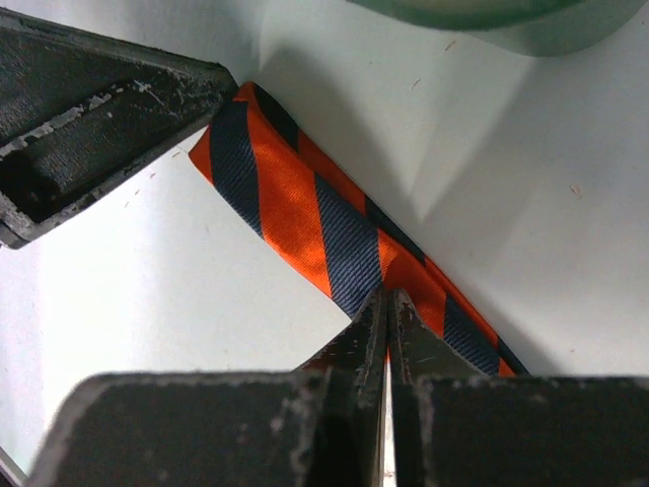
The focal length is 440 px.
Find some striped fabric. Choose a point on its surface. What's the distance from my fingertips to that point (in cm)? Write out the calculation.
Where the fingertips would meet: at (386, 296), depth ≈ 14.9 cm
Striped fabric: at (303, 205), depth ≈ 14.3 cm
Ahead = object depth − fingertip depth = 14.3 − 14.9 = -0.6 cm
Right of the fingertips ≈ -2.7 cm
Down from the fingertips ≈ -3.0 cm
Total distance = √(ahead² + right² + down²) = √((-0.6)² + (-2.7)² + (-3.0)²) = 4.1 cm
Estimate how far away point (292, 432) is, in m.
0.03
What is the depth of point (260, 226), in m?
0.15
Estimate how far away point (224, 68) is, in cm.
15.8
